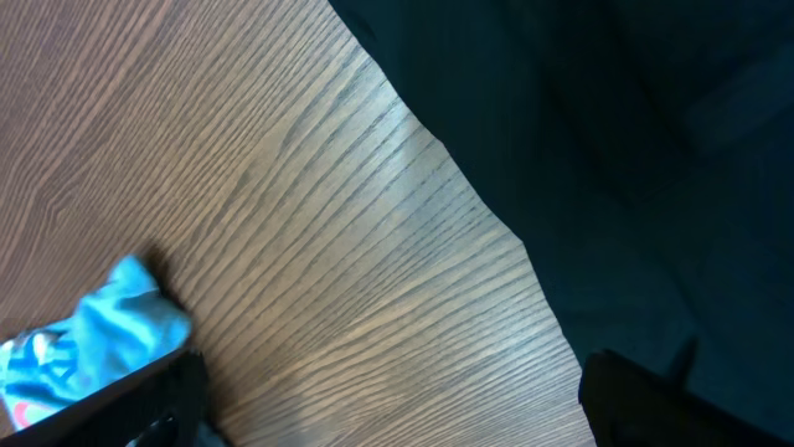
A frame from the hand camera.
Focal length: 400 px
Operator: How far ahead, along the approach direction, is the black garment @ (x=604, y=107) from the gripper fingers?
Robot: Roughly 10.3 centimetres.
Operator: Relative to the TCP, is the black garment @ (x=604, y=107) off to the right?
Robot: yes
